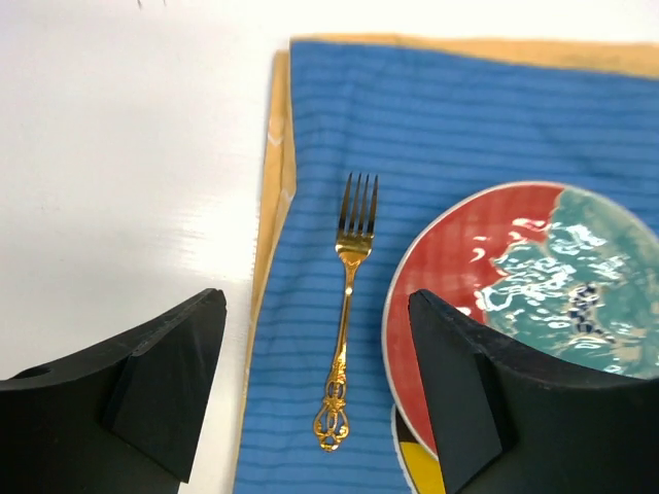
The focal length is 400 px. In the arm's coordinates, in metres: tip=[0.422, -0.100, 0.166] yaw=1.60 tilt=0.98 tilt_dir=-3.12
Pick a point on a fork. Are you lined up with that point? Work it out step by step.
Fork: pixel (348, 318)
Spot straight below the gripper: (322, 293)
Gap right in the picture ≈ 0.018 m
Gap up in the picture ≈ -0.019 m
Picture right, in the arm's axes = (cos(yaw), sin(yaw)) = (cos(1.60), sin(1.60)) = (-0.029, 1.000)
Picture up, in the arm's axes = (-sin(yaw), cos(yaw)) = (-1.000, -0.029)
Move = gap right × picture right + gap up × picture up = 0.018 × (-0.029, 1.000) + (-0.019) × (-1.000, -0.029) = (0.018, 0.019) m
Target = tip + move = (0.422, -0.100) + (0.018, 0.019) = (0.440, -0.081) m
Length of the move = √(0.018² + 0.019²) = 0.026 m
Lined up (within 0.02 m)? 0.026 ≥ 0.02, so no
